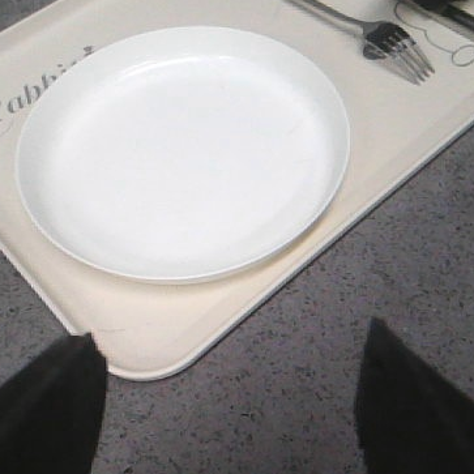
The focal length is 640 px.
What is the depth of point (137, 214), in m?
0.347
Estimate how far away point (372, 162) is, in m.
0.359
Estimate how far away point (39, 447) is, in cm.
9.0
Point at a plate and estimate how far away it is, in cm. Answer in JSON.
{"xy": [187, 149], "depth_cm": 37.0}
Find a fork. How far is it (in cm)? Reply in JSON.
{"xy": [384, 38], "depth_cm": 40.6}
